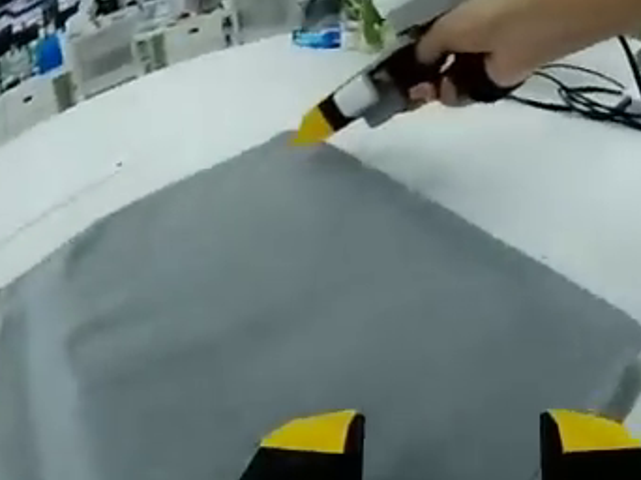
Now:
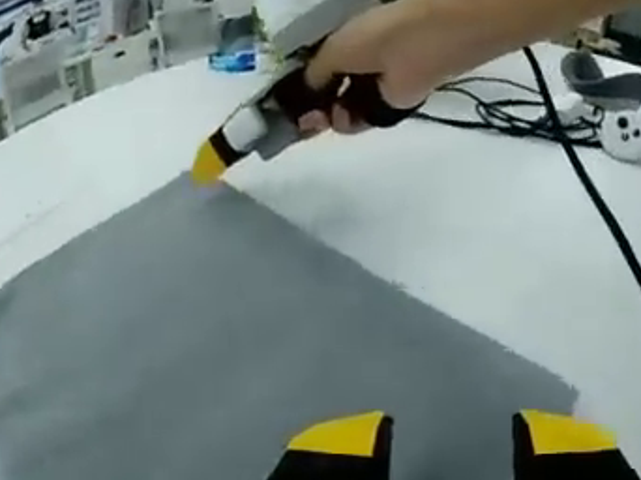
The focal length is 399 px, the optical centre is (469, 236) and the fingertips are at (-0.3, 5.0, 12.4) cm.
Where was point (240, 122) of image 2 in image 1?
[352, 91]
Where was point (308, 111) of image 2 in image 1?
[418, 83]
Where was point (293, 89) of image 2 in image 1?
[404, 62]
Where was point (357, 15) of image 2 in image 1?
[466, 0]
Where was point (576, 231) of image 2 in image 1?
out of view
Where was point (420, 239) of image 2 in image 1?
[513, 204]
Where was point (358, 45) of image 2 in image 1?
[469, 27]
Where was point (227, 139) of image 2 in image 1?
[338, 106]
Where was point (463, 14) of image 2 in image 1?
[564, 3]
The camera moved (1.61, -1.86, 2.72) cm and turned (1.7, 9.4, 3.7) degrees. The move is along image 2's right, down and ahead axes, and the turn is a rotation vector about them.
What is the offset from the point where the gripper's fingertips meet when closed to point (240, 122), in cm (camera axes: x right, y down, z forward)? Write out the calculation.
Same point in image 1: (352, 91)
Lens distortion: too large to triangulate
Depth by eye ≈ 21.8 cm
Right of the camera ≈ -14.7 cm
Down from the camera ≈ -7.3 cm
From the fingertips = (right, down, depth) − fingertips = (-14.7, -7.3, 21.8) − (-0.3, 5.0, 12.4) = (-14.4, -12.3, 9.4) cm
Between the fingers? no
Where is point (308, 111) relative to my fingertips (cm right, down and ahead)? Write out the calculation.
Same point in image 1: (418, 83)
Lens distortion: too large to triangulate
Depth by eye ≈ 22.3 cm
Right of the camera ≈ -10.0 cm
Down from the camera ≈ -7.7 cm
From the fingertips = (right, down, depth) − fingertips = (-10.0, -7.7, 22.3) − (-0.3, 5.0, 12.4) = (-9.7, -12.7, 9.9) cm
Between the fingers? no
